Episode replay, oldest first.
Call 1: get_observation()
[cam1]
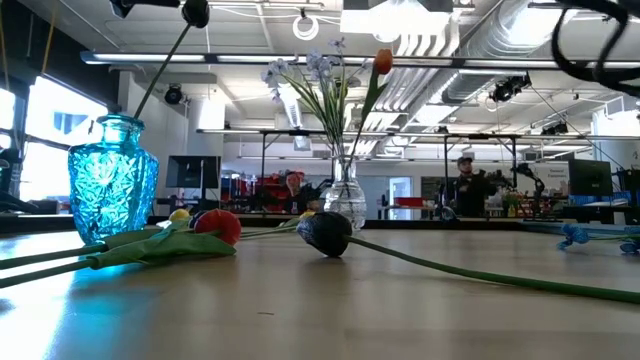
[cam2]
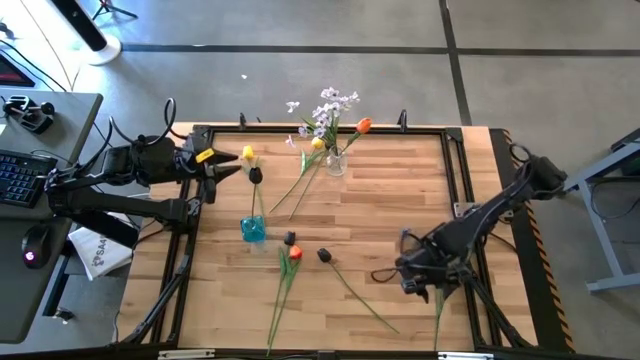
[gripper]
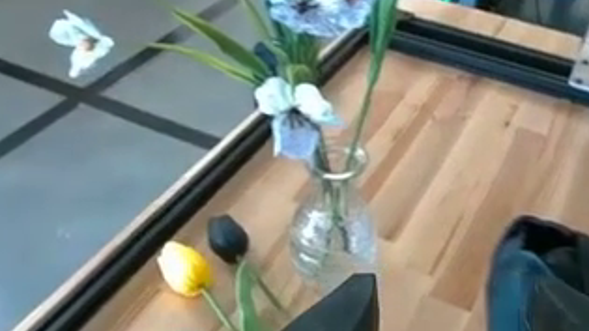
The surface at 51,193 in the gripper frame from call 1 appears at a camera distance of 197 cm.
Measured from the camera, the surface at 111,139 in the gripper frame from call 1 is 217 cm away.
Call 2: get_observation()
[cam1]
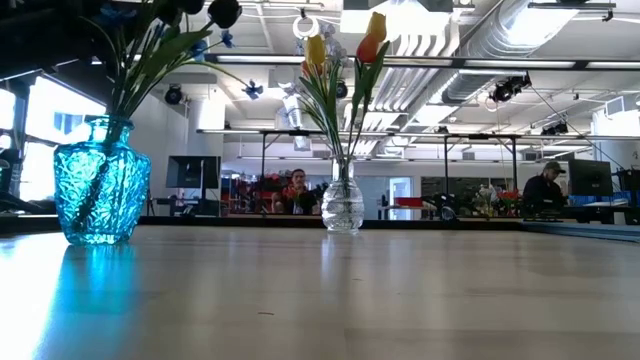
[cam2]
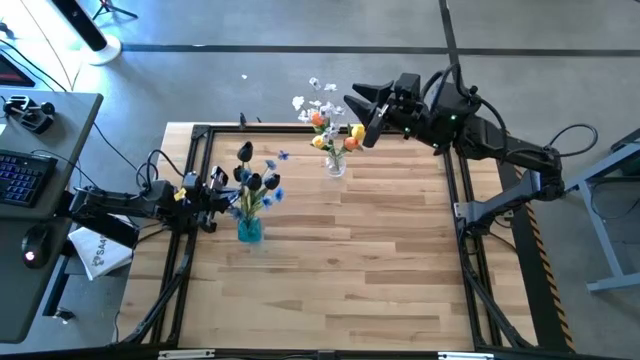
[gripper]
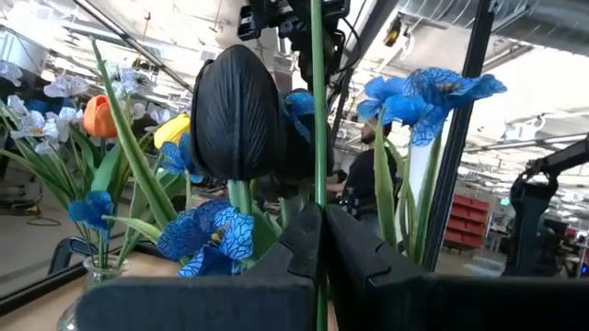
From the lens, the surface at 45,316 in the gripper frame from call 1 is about 50 cm away.
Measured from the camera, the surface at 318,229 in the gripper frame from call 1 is 47 cm away.
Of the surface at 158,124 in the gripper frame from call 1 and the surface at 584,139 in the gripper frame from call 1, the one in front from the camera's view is the surface at 584,139 in the gripper frame from call 1.
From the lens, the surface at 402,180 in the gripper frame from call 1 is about 63 cm away.
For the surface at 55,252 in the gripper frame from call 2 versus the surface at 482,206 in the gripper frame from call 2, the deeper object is the surface at 482,206 in the gripper frame from call 2.
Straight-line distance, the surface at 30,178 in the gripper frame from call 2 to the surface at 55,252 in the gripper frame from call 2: 471 cm.
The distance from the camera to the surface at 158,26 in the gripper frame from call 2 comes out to 437 cm.
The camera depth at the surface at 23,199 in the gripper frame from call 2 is 347 cm.
